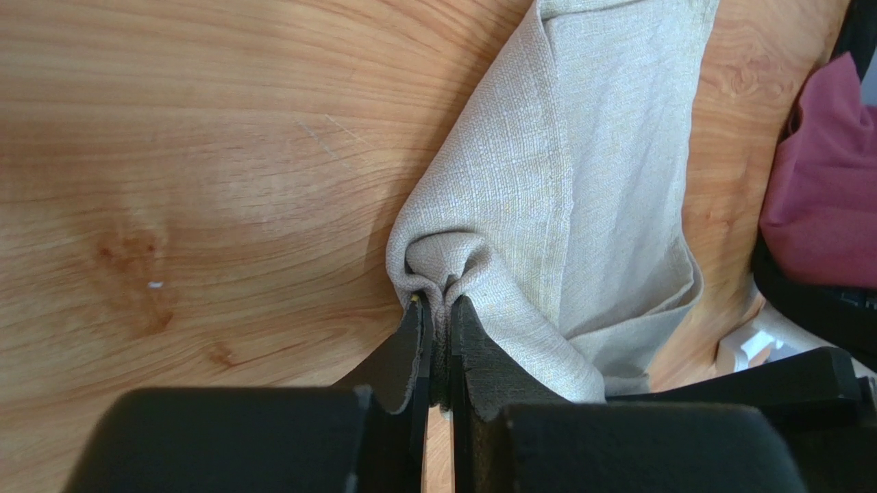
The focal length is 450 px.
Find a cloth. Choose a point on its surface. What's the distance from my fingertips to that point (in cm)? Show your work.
Where the fingertips would meet: at (442, 307), depth ≈ 14.9 cm
Cloth: at (817, 223), depth ≈ 41.6 cm
Ahead = object depth − fingertip depth = 41.6 − 14.9 = 26.7 cm
Right of the fingertips ≈ 35.4 cm
Down from the fingertips ≈ -4.5 cm
Straight-line distance = √(ahead² + right² + down²) = √(26.7² + 35.4² + (-4.5)²) = 44.6 cm
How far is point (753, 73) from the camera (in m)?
0.331
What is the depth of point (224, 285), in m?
0.114
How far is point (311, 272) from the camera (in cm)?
12.9
